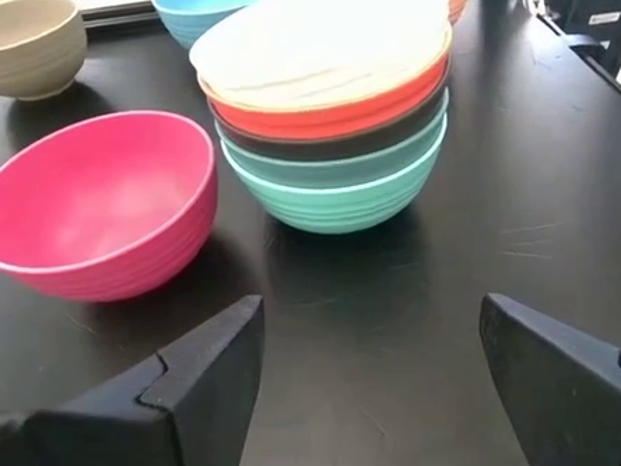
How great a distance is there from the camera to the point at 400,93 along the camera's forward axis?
0.217 meters

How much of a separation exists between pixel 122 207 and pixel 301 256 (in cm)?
13.9

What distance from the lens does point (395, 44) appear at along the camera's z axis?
0.721ft

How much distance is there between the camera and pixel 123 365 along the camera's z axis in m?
0.279

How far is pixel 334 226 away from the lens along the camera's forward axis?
0.275m

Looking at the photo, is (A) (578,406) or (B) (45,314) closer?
(A) (578,406)

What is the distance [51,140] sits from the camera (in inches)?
12.31

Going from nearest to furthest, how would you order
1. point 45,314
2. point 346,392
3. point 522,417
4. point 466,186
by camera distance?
point 522,417 < point 346,392 < point 45,314 < point 466,186

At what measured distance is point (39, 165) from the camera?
0.309 meters

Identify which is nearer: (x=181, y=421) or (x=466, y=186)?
(x=181, y=421)

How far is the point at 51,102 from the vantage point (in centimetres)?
52.2

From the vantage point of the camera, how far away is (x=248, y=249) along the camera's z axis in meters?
0.331

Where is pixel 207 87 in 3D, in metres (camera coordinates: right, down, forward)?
(-0.053, -0.076, 0.240)

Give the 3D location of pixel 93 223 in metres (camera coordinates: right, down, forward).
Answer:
(-0.155, -0.007, 0.330)

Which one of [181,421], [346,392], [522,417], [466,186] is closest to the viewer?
[181,421]

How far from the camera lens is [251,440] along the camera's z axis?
23.7 centimetres

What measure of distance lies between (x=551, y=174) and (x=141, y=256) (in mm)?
300

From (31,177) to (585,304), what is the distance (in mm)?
360

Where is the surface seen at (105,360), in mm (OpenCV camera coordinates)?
(-126, 78, 283)

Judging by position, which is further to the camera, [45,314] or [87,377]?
[45,314]

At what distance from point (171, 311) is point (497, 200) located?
24.5cm

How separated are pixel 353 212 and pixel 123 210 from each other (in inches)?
7.12

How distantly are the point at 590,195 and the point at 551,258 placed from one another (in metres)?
0.074
